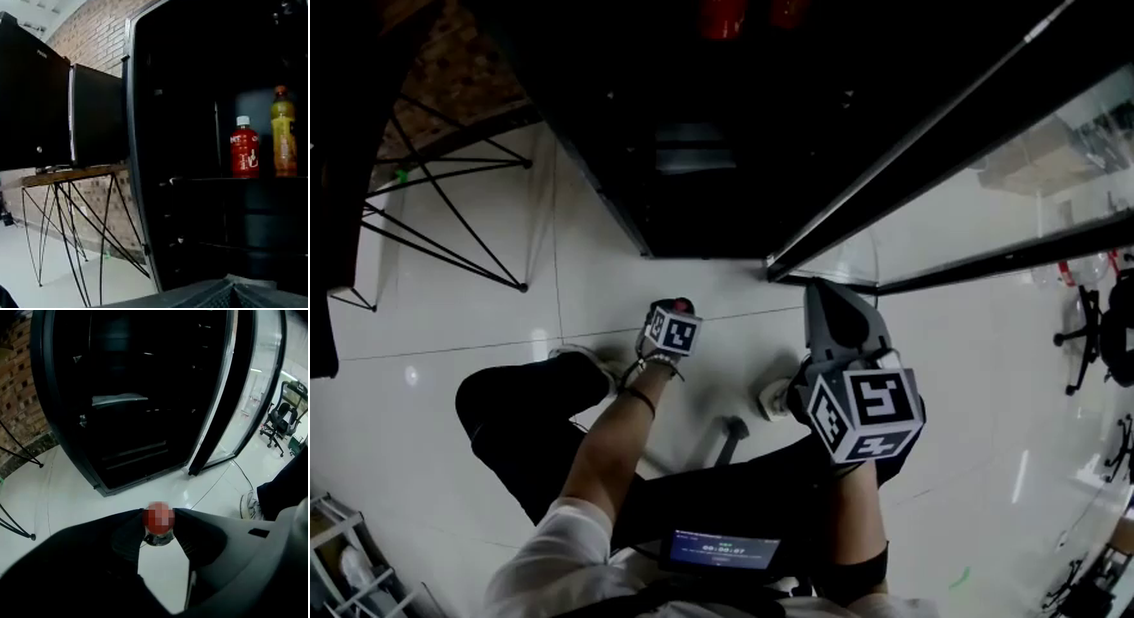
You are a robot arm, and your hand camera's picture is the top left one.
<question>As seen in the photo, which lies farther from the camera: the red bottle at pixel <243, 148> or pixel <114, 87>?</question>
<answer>Looks like pixel <114, 87>.</answer>
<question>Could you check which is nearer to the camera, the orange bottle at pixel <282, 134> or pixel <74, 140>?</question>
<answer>The orange bottle at pixel <282, 134> is nearer.</answer>
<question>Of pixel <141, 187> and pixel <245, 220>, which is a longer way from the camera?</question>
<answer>Pixel <245, 220> is the farther one.</answer>
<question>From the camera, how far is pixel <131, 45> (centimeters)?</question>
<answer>About 38.4 centimetres from the camera.</answer>
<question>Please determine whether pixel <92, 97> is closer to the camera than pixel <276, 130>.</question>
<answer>No.</answer>
